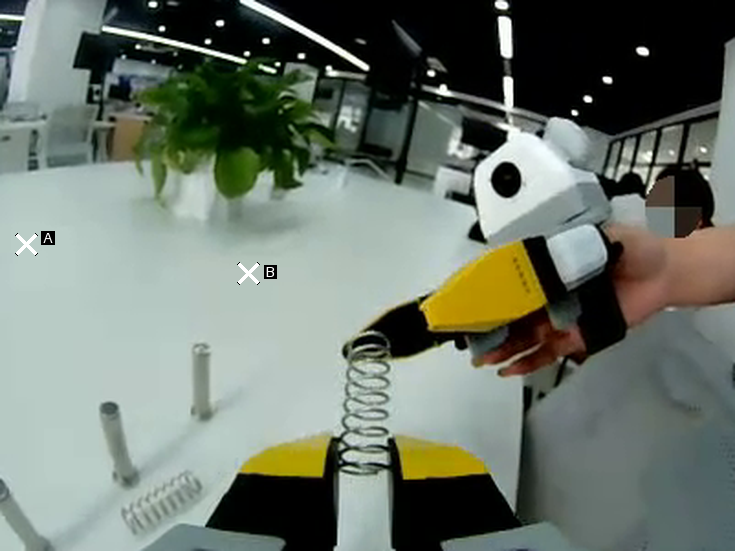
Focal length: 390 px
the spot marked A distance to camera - 38 cm
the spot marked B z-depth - 49 cm
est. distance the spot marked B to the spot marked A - 34 cm
